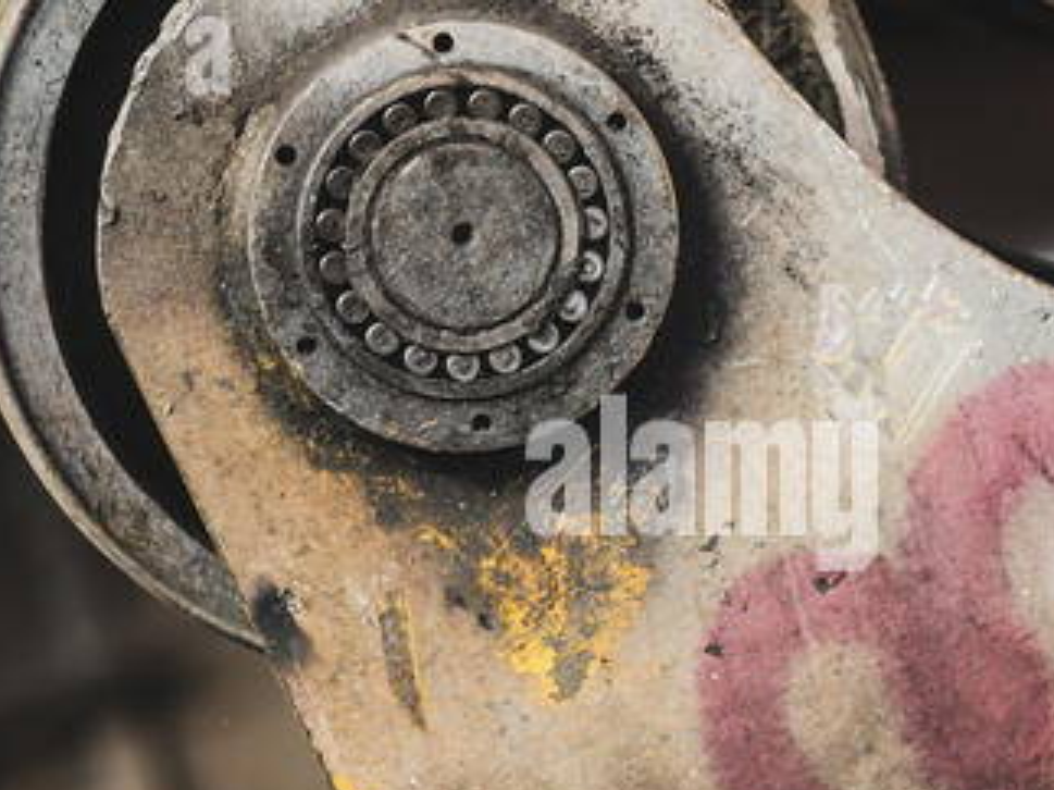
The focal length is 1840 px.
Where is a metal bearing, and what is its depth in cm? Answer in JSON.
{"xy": [461, 236], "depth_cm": 103.0}
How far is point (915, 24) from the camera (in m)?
1.45
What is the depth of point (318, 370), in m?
1.04
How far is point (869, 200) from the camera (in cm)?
109.1
